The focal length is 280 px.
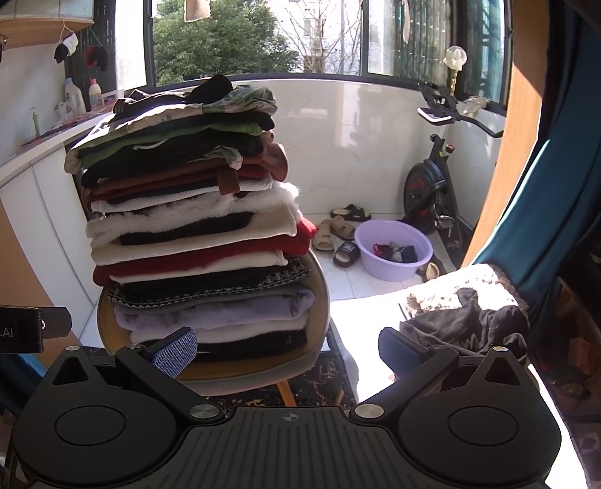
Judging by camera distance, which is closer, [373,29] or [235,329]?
[235,329]

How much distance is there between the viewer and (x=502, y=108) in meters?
1.105

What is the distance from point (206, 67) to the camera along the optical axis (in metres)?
1.453

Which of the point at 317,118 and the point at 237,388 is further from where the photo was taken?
the point at 317,118

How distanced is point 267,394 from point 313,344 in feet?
1.490

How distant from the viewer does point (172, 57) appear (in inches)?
54.20

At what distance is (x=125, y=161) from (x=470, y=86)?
2187 mm

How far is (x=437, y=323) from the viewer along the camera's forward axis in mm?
513

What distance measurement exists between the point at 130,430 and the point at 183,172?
0.488 meters

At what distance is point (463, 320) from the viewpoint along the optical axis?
0.489 metres

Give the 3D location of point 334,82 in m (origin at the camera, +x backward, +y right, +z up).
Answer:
(-1.479, 0.300, 1.125)

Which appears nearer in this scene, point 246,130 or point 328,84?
point 246,130

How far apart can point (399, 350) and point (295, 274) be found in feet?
1.595

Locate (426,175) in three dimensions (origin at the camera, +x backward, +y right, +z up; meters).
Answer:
(-1.461, 0.830, 0.516)

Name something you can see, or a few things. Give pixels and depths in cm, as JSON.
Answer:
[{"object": "chair", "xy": [317, 327], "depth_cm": 59.3}, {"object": "dark unfolded garment", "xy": [470, 324], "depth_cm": 48.1}, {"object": "exercise bike", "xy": [432, 188], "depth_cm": 137.9}, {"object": "purple basin", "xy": [393, 248], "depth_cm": 159.1}]

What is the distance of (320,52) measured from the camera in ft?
4.741

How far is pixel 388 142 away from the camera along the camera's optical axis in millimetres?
1705

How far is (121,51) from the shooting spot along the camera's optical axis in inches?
50.18
